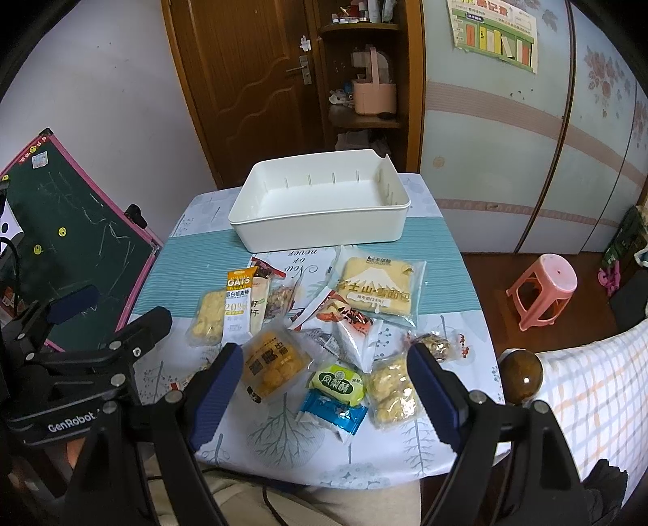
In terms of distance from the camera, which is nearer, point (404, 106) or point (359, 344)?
point (359, 344)

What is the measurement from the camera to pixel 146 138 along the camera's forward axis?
88.1 cm

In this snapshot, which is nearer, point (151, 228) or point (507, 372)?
point (507, 372)

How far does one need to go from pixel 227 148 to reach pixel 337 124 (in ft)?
3.24

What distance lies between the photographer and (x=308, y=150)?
1.47 metres

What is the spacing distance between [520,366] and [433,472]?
289 mm

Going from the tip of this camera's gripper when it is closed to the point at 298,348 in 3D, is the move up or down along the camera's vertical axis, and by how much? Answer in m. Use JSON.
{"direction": "down", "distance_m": 0.048}

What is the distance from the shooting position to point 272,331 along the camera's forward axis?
308 millimetres

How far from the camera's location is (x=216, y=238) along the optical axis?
51.4 cm

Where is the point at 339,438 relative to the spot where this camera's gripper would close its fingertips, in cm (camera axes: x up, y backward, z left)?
(-15.4, -12.2, -1.7)

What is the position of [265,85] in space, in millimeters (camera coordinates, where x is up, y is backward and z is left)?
(1145, -1106, 350)

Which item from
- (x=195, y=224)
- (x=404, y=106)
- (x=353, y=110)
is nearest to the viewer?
(x=195, y=224)

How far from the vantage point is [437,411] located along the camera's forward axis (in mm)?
79

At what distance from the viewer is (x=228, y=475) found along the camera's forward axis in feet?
0.77

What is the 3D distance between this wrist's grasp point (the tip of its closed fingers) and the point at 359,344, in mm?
157

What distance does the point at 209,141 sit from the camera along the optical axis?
139.4cm

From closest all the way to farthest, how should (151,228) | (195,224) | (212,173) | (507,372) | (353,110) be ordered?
(507,372), (195,224), (353,110), (151,228), (212,173)

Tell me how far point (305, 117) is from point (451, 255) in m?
1.33

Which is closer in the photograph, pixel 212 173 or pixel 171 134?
pixel 171 134

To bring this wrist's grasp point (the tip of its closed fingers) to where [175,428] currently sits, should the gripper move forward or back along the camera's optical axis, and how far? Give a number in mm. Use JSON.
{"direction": "back", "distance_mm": 71}

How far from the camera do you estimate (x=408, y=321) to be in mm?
322

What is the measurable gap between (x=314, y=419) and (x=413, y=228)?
0.38m

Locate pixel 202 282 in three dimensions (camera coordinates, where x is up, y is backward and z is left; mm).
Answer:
(-8, -433, 233)

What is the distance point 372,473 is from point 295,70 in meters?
1.65

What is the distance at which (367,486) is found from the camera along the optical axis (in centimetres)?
20.5

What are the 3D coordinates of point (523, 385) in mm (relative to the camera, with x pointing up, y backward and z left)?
(-200, -318, -372)

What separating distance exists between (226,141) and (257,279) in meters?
1.50
